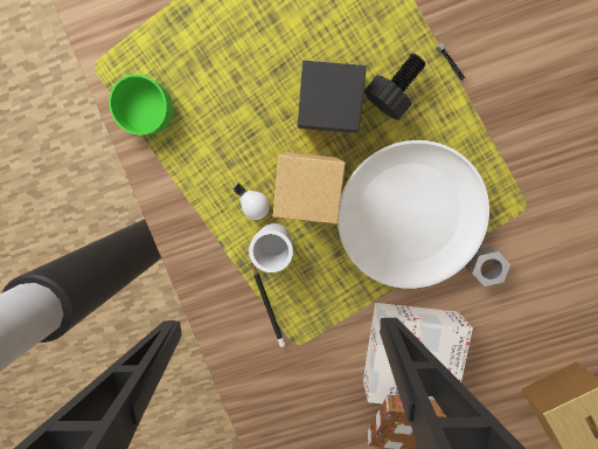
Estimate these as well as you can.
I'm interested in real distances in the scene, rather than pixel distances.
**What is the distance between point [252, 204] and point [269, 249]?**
2.7 inches.

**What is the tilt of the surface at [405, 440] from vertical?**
59°.

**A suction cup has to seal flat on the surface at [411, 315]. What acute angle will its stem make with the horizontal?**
0°.

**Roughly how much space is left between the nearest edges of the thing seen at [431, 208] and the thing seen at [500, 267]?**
0.3 inches.

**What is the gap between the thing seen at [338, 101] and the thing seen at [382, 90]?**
0.2 inches.

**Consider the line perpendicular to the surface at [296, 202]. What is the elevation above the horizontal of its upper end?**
90°.

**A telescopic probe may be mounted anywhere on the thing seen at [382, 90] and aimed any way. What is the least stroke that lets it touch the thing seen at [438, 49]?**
1.1 inches.

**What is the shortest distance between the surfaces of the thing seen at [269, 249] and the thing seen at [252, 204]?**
0.4 inches.

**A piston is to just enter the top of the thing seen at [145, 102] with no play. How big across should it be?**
2.3 inches.

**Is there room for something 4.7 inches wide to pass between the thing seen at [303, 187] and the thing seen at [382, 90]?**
No.

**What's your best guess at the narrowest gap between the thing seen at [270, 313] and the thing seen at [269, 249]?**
0.6 inches.

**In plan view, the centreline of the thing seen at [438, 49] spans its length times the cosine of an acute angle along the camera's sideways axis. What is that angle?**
50°.

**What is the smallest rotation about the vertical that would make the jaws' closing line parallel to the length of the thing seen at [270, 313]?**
73°.

